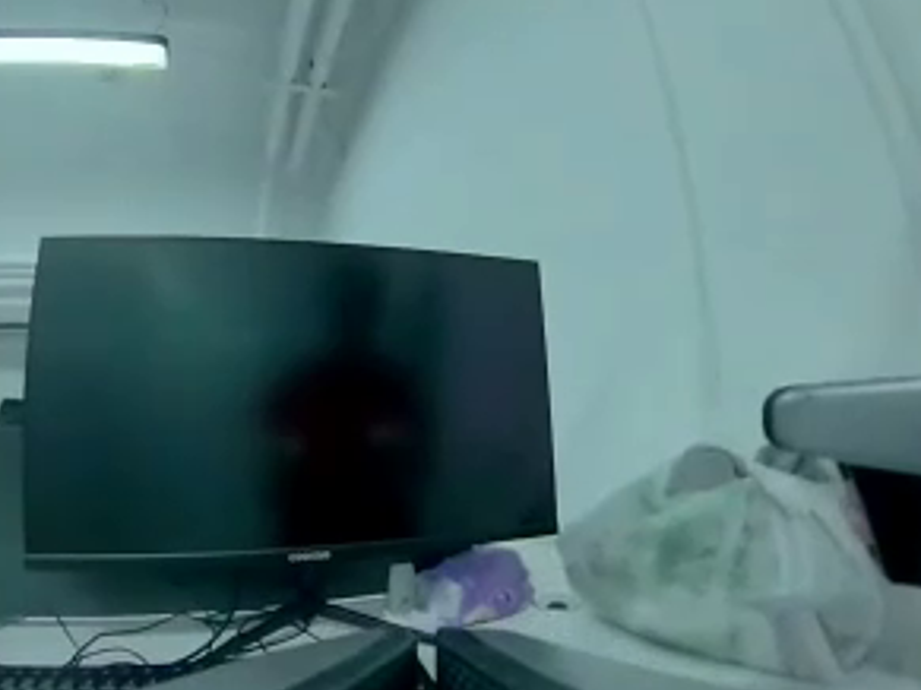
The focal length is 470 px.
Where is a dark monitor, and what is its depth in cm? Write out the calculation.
Pixel: (286, 406)
Opposite edges: (288, 242), (288, 555)
Span in the image = 555 − 242 = 313 px
Physical span ≈ 35.1 cm
Depth = focal length × physical span ÷ span in the image = 470 × 35.1 ÷ 313 = 52.7 cm
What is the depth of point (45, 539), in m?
0.41
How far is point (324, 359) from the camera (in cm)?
52.2
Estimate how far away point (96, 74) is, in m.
2.45
